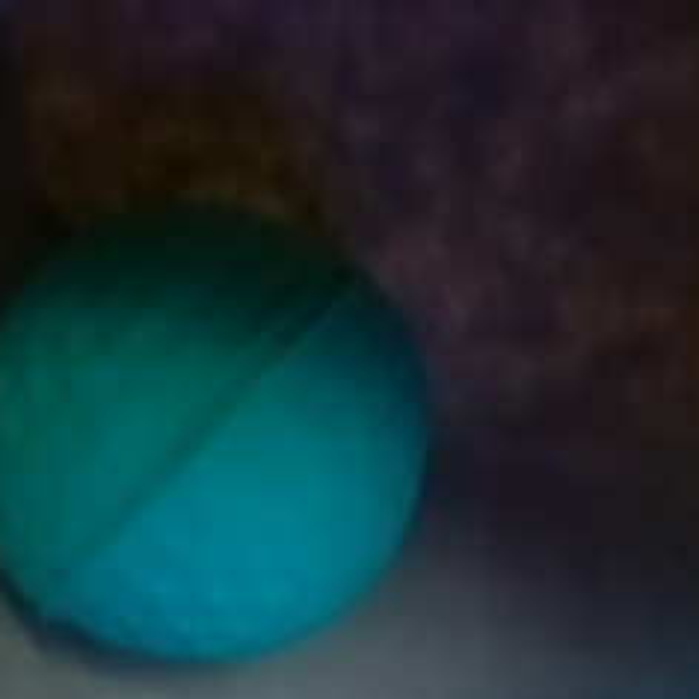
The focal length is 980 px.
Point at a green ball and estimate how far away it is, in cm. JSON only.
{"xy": [196, 398], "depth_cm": 7.7}
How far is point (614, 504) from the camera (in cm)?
10.2
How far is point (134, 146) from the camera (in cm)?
10.3
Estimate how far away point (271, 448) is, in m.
0.08
